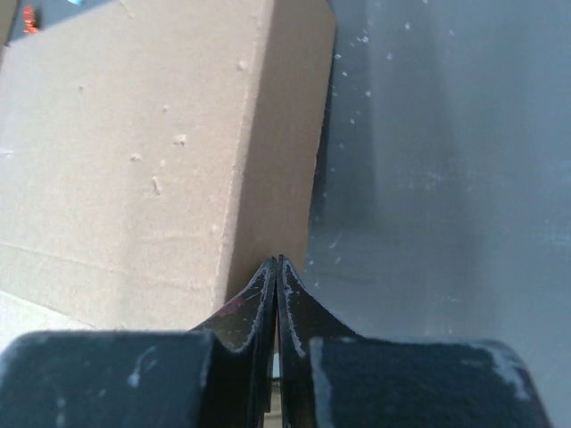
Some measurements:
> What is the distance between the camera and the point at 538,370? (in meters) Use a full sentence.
Seen from the camera, the point at 538,370 lies at a depth of 0.154 m.
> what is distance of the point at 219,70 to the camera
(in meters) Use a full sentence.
Measured from the camera, the point at 219,70 is 0.142 m away.
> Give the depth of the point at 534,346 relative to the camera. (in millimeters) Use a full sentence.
The point at 534,346 is at a depth of 154 mm.
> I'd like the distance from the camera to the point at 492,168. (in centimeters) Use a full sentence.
From the viewpoint of this photo, the point at 492,168 is 15.8 cm away.
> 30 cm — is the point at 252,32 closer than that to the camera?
yes
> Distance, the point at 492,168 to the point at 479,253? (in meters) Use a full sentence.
The estimated distance from the point at 479,253 to the point at 492,168 is 0.040 m.
